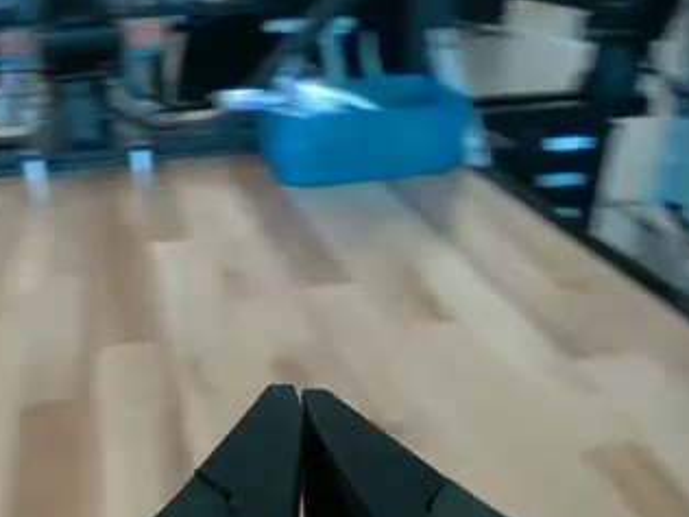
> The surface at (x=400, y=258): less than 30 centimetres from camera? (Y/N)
N
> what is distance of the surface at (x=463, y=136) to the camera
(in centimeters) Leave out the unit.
69.6
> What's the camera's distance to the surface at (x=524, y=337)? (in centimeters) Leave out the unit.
44.2
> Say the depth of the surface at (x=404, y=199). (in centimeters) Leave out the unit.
63.9
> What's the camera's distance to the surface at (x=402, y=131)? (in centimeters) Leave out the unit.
66.8
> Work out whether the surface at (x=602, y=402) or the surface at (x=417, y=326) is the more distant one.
surface at (x=417, y=326)
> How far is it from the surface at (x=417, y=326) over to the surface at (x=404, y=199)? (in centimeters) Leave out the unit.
21.0
